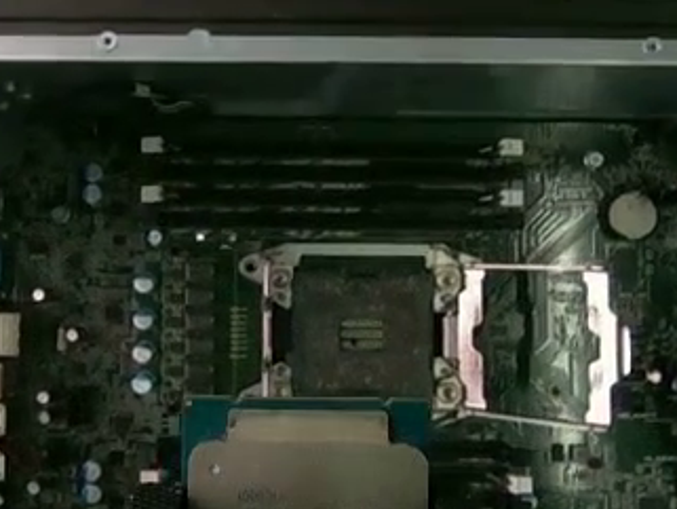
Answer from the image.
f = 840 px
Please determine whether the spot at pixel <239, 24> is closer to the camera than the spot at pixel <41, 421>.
Yes.

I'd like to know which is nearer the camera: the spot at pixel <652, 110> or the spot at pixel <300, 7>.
The spot at pixel <300, 7>.

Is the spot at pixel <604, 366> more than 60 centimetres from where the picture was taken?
No.

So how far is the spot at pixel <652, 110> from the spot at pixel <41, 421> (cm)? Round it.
28 centimetres.

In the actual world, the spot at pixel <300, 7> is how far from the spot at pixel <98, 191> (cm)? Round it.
17 centimetres.

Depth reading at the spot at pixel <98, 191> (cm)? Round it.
34 centimetres.

